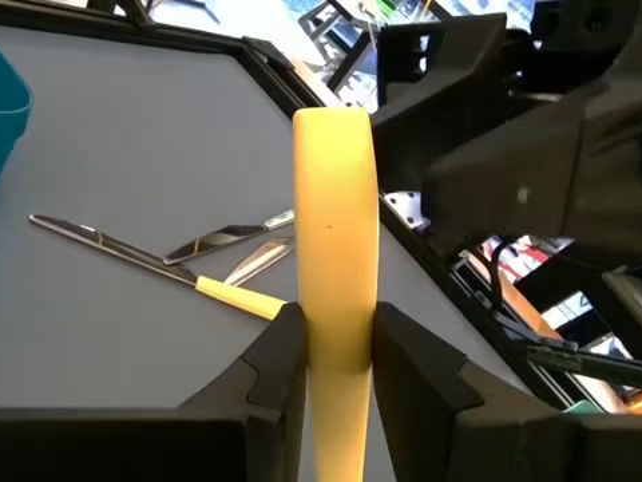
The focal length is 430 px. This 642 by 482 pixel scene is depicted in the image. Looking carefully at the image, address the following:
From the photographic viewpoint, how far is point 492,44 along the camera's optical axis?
0.14m

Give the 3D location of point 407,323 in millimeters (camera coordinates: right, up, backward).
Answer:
(18, -18, -94)

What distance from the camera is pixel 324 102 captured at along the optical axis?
2.001 feet

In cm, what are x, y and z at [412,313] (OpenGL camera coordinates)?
(8.8, -7.1, -42.8)

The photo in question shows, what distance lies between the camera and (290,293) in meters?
0.35

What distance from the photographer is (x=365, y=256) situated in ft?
0.33

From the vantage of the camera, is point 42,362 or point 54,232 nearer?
point 42,362

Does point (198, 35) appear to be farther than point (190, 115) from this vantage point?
Yes

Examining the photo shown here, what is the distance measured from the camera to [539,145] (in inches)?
3.85

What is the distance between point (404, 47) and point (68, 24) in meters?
0.36

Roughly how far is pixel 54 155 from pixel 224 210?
13.1cm

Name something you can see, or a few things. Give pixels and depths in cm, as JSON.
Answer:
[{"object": "pale yellow utensil", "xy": [332, 268], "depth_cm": 9.8}]

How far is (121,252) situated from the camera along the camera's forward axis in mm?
275

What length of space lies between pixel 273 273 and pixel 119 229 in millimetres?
121

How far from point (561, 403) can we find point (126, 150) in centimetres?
48.4

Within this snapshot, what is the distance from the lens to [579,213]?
3.99 inches

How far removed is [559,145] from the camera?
0.320ft

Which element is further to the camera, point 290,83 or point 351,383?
point 290,83
